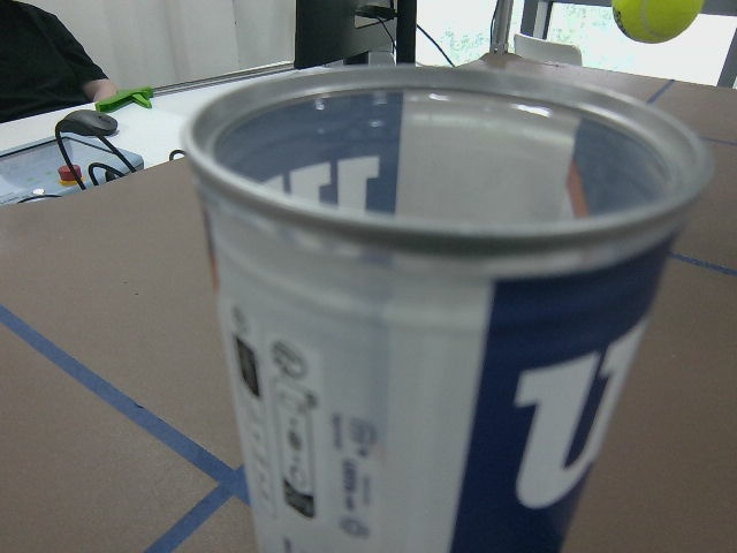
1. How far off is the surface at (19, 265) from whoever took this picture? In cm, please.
43.8 cm.
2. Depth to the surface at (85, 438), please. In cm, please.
29.2 cm.
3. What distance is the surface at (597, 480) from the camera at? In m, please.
0.276 m.
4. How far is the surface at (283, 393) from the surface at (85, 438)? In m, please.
0.190 m.
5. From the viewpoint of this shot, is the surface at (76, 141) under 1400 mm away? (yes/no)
Yes.
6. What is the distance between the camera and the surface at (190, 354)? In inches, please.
13.9 in.
